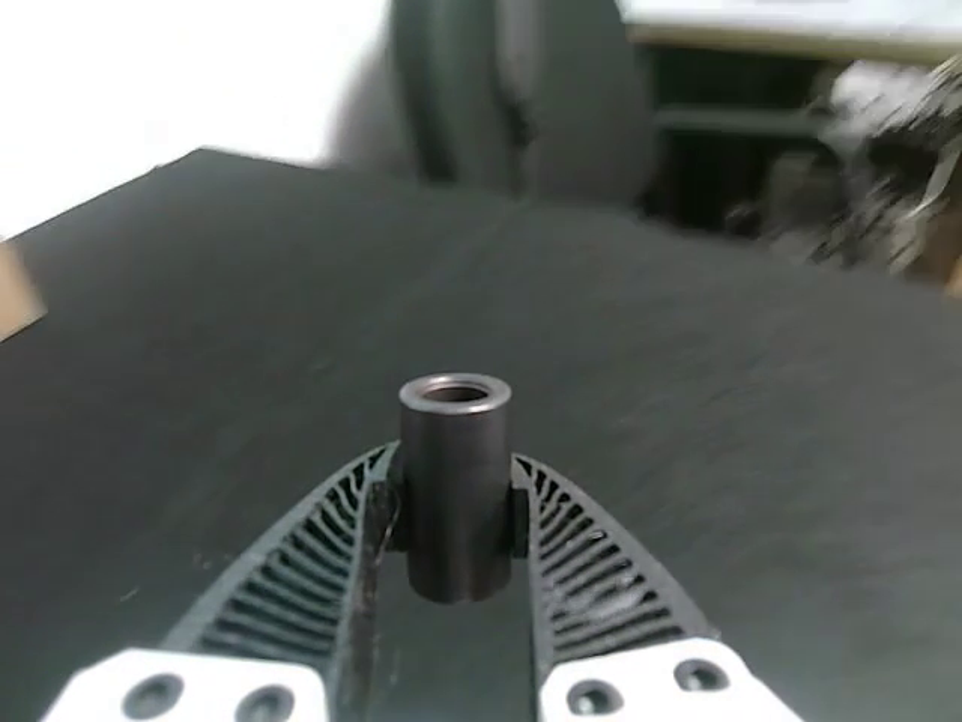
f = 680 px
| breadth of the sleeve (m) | 0.02 |
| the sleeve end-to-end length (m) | 0.04 |
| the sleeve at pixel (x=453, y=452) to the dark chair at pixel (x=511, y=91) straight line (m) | 0.69 |
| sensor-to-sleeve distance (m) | 0.11 |
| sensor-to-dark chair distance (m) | 0.74 |
